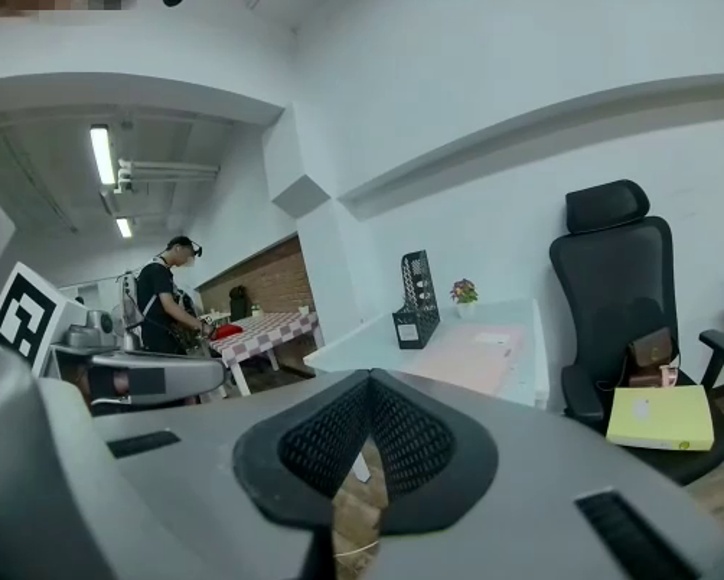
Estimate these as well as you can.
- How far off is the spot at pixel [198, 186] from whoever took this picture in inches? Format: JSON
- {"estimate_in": 125.0}
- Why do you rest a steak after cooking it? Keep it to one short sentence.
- Resting lets the juices settle so less runs out when you cut it.
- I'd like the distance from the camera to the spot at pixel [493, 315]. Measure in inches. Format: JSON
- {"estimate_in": 30.7}
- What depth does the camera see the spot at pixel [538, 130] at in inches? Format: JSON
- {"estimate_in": 24.1}
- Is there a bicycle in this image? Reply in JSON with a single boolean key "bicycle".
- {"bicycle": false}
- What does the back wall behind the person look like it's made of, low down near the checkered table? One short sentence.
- It looks like brown brick.
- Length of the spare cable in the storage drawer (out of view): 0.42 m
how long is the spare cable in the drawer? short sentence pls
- The spare cable is 0.42 m long.
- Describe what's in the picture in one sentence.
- A wide-angle gripper view of a white-walled room shows a light desk with a black holder and a small potted plant, a black office chair with things on its seat, and a person in a cap standing by a checkered table in the background.
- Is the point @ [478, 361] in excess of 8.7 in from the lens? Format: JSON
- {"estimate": true}
